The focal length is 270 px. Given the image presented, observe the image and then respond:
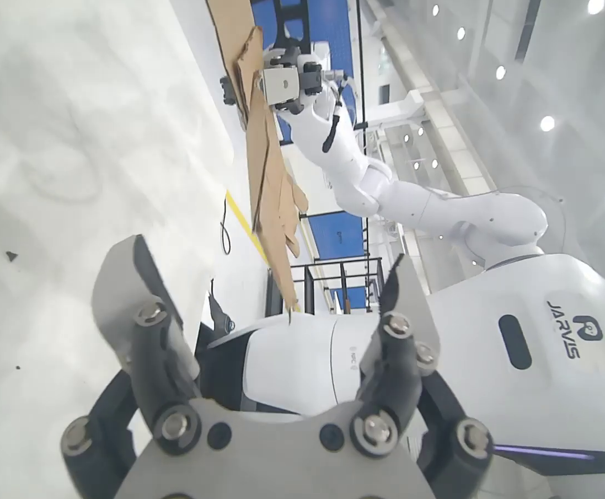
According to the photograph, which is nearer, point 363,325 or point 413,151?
point 363,325

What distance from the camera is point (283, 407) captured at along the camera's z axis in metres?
0.475

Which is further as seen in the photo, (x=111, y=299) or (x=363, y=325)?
(x=363, y=325)

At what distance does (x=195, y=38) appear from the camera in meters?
1.778

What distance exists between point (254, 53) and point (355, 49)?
3.161m

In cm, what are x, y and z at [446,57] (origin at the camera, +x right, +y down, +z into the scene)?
(281.8, -373.9, 516.0)

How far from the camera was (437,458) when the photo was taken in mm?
67

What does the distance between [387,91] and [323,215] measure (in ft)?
13.002

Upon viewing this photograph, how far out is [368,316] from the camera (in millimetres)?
521

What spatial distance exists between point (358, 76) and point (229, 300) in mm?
2638

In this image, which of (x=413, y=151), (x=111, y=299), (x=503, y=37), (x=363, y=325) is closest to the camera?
(x=111, y=299)

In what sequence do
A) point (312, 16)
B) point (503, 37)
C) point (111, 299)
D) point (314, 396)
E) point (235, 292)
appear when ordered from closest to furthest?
point (111, 299)
point (314, 396)
point (235, 292)
point (312, 16)
point (503, 37)

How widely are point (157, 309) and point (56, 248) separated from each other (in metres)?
0.208

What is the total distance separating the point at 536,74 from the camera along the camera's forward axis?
12.101ft

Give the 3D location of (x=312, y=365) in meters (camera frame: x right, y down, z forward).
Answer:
(0.018, 0.207, 0.471)

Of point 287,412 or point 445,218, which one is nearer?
point 287,412

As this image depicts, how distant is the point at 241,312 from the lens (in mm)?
1960

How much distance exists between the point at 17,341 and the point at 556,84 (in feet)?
17.547

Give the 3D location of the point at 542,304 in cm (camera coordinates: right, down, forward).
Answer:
(30.6, 6.9, 34.5)

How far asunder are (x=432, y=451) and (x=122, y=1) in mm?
506

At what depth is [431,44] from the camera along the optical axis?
213.24 inches

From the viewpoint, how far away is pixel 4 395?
0.484ft

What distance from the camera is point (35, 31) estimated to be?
0.188 meters
